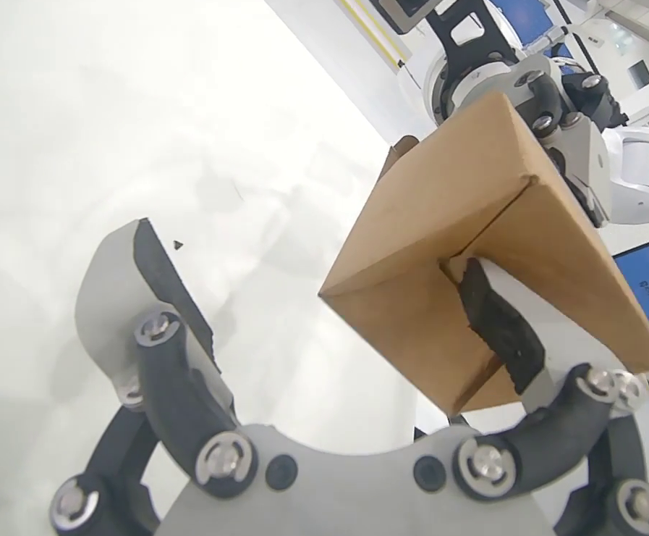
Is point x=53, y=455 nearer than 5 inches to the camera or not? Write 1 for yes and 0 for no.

0

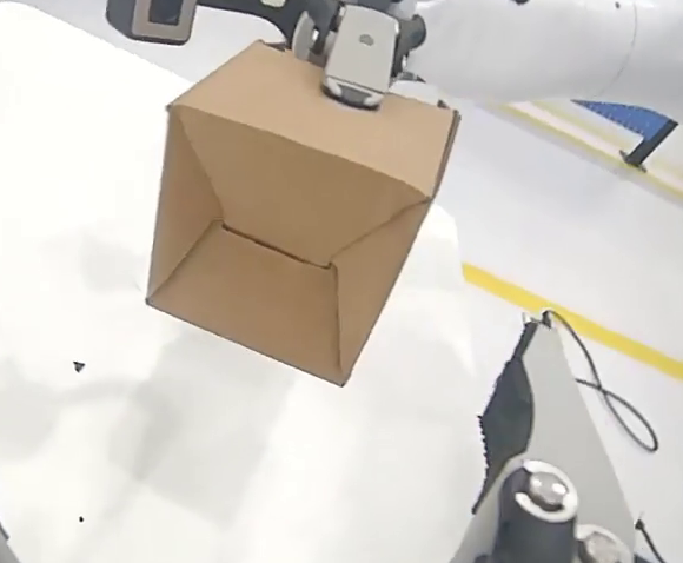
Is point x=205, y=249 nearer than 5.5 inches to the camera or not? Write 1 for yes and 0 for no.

0

